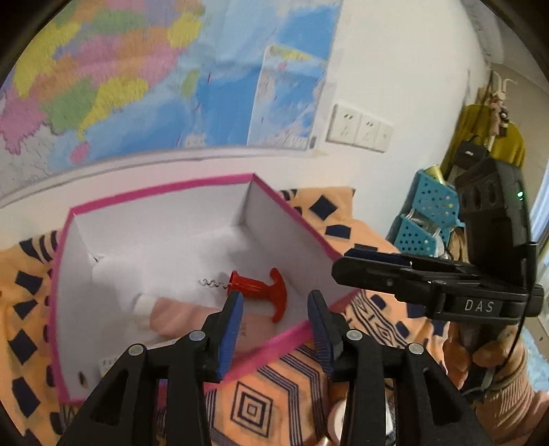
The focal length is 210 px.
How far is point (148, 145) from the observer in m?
0.24

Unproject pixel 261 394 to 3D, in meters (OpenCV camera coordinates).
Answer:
(-0.015, 0.166, 0.186)

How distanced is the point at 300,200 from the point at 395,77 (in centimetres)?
43.5

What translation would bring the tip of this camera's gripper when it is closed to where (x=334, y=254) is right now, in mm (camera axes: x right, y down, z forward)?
(65, -21, 99)

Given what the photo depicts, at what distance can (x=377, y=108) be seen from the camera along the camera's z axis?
0.40 metres

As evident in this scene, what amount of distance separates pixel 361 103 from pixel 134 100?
1.456ft

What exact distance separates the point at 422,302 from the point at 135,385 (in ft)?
0.43

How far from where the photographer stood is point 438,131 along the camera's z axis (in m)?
0.62

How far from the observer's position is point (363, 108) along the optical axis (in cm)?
38.5

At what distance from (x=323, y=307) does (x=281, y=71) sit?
350mm

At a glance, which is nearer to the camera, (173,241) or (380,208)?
(173,241)

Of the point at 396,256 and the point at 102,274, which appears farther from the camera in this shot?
the point at 102,274

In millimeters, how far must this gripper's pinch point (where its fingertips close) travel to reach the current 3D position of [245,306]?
150

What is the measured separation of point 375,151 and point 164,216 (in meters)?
0.53

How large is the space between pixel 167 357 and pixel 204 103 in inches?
12.26

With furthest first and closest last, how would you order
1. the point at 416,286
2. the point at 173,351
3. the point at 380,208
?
the point at 380,208
the point at 416,286
the point at 173,351

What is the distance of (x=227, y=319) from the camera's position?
0.290ft

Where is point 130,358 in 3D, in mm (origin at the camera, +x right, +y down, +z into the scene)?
(-54, 44, 57)

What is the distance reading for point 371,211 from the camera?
685 millimetres

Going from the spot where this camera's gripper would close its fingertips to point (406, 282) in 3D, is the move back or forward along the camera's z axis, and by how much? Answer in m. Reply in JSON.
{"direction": "back", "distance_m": 0.029}

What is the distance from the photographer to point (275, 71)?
0.850 ft

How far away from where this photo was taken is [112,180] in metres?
0.24

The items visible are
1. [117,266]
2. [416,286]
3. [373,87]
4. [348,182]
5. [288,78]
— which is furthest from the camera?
[348,182]

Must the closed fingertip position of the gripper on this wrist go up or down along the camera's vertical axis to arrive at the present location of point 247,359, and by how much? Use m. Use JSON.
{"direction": "down", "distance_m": 0.050}

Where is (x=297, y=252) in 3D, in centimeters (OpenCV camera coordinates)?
(2.9, 1.5, 28.2)

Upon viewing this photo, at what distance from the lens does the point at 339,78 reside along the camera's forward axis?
311 mm

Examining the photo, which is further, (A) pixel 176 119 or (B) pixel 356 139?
(B) pixel 356 139
